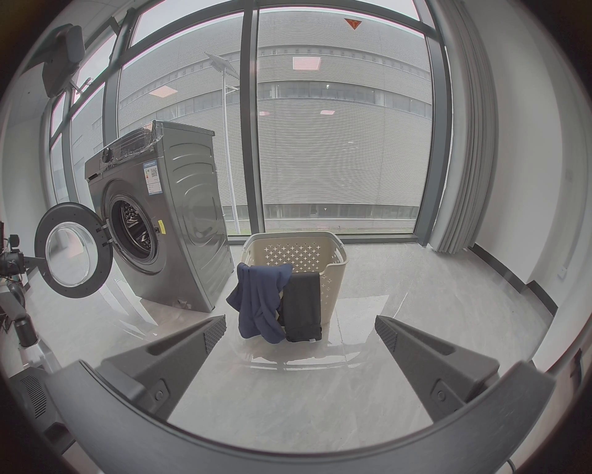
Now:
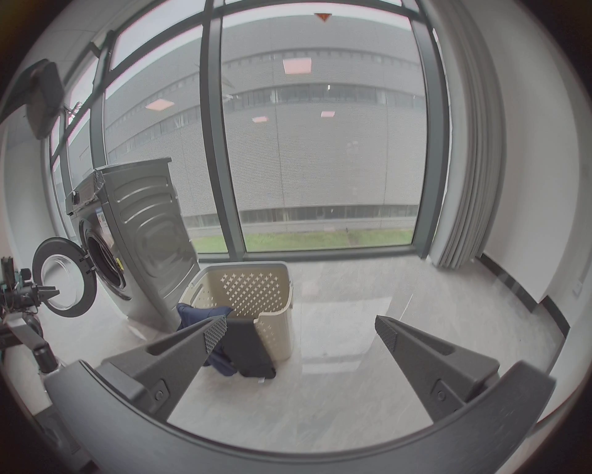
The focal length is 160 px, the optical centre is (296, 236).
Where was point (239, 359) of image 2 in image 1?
[295, 318]
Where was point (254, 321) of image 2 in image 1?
[320, 274]
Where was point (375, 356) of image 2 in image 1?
[399, 316]
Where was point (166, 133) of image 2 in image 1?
[193, 112]
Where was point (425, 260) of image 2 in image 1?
[426, 247]
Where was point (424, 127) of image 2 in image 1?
[429, 133]
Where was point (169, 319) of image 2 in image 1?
[203, 293]
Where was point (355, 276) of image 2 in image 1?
[369, 257]
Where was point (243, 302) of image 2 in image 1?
hidden
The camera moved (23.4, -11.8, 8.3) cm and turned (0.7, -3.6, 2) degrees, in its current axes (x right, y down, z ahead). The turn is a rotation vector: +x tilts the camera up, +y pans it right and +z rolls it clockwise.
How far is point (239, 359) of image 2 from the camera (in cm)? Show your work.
Same point in image 1: (295, 318)
Lens distortion: too large to triangulate
Depth by eye ~ 44.2 cm
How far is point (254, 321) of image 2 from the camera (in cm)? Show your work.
Same point in image 1: (320, 274)
Lens distortion: too large to triangulate
Depth by eye ~ 41.9 cm
